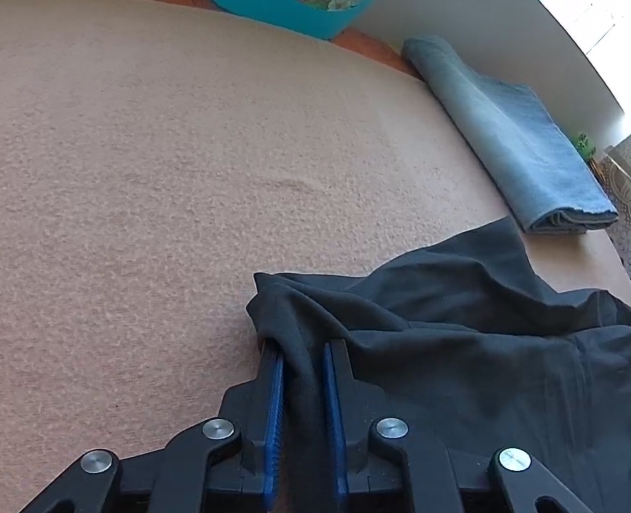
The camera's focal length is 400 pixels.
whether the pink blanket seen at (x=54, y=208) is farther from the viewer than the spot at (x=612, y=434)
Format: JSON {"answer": false}
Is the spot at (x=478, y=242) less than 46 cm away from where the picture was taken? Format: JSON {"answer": true}
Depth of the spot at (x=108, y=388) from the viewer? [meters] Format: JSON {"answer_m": 0.103}
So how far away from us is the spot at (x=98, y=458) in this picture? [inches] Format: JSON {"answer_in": 2.6}
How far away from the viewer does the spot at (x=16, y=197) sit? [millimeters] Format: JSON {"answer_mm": 116}
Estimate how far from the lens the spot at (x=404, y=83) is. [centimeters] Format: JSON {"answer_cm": 35.7}
